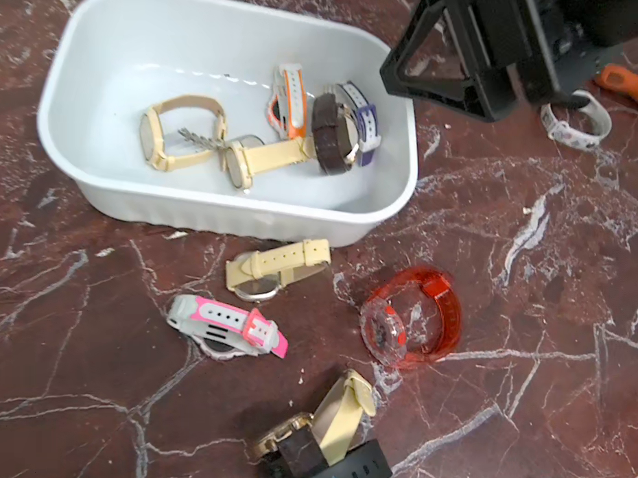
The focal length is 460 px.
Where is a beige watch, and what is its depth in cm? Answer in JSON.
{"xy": [260, 273], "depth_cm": 30.5}
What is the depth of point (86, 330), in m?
0.297
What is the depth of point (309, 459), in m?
0.243
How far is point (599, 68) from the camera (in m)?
0.187
